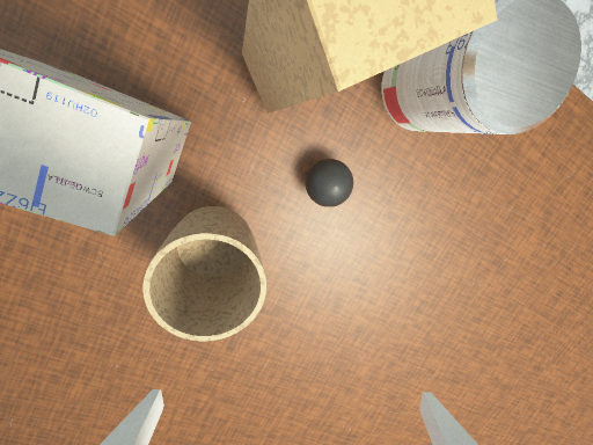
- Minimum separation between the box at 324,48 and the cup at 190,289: 0.082 m
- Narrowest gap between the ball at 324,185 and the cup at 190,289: 0.056 m
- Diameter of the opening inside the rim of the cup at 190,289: 0.068 m
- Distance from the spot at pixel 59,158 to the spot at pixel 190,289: 0.160 m
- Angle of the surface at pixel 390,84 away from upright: 0 deg
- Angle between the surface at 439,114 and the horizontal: 90 deg
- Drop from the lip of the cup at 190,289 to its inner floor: 0.082 m
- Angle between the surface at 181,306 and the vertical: 1 deg
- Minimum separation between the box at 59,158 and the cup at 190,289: 0.025 m
